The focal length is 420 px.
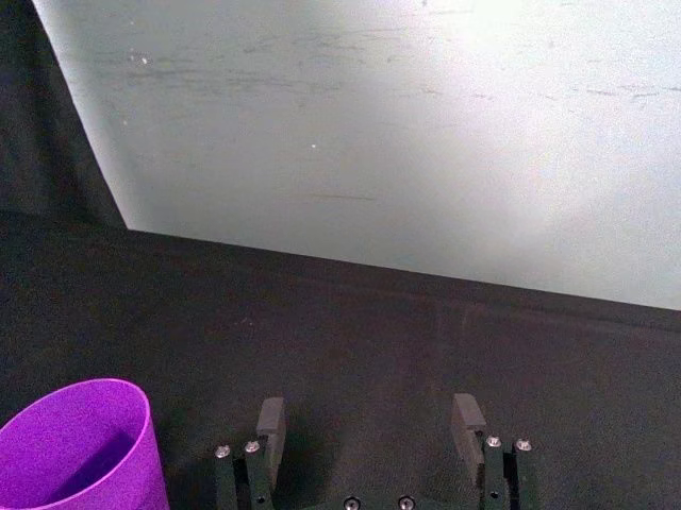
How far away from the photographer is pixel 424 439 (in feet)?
0.861

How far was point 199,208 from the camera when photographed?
0.872 meters

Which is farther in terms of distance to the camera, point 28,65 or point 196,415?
point 28,65

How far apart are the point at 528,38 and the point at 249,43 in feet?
1.369

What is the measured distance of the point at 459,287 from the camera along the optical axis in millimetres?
401

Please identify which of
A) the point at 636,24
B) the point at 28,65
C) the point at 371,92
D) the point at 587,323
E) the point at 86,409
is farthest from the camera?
the point at 28,65

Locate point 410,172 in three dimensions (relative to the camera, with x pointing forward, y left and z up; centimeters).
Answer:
(69.0, -11.6, 13.7)

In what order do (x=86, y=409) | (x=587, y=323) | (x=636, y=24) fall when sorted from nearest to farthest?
(x=86, y=409)
(x=587, y=323)
(x=636, y=24)

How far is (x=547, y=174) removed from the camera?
24.57 inches

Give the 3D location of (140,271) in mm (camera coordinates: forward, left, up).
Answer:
(451, 215, -17)

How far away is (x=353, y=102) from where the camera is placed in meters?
0.663

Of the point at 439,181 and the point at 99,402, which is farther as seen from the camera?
the point at 439,181

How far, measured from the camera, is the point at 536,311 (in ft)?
1.187

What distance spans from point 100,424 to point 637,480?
0.969 ft

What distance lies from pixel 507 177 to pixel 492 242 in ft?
0.380

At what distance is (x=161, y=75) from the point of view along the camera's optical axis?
75.2 centimetres

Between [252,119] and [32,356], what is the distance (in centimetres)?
51.6

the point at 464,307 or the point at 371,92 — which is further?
the point at 371,92

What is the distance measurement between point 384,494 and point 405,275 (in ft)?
0.736

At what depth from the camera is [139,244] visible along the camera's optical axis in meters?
0.501

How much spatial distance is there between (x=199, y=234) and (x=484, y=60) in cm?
64.6

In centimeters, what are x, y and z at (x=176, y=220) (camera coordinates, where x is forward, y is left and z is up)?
(91.3, 35.7, 7.7)

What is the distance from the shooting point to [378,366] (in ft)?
1.048
